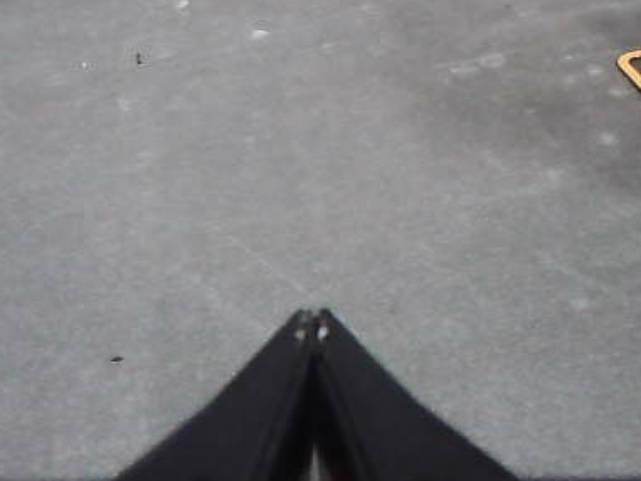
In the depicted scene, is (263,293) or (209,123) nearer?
(263,293)

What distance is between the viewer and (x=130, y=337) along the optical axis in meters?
0.29

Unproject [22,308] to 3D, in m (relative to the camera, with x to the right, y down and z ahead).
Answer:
(-0.117, 0.027, 0.303)

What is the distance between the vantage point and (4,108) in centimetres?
42.9

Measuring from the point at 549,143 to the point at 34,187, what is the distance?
24.6cm

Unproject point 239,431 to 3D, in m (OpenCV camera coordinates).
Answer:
(-0.009, 0.022, 0.090)

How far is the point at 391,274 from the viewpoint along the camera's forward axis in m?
0.30

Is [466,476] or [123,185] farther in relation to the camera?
[123,185]

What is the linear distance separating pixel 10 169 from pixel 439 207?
21.3 cm

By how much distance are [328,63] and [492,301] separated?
20.7cm

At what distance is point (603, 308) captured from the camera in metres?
0.28

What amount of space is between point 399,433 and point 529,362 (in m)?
0.18

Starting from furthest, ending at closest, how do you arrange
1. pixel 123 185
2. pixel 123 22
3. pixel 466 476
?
pixel 123 22, pixel 123 185, pixel 466 476

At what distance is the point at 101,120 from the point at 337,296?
0.19 metres

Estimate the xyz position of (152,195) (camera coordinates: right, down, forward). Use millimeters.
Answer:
(-78, -21, 353)

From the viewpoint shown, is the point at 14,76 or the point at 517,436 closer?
the point at 517,436

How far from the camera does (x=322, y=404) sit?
108 mm

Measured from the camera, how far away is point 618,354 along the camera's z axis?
263 mm

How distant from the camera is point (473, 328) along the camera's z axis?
276 mm

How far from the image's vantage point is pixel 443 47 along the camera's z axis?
0.44 meters

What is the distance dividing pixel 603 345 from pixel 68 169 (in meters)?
0.26

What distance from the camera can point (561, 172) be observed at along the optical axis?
1.117 feet

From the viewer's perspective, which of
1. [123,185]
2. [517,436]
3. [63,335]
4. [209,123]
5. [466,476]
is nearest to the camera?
[466,476]
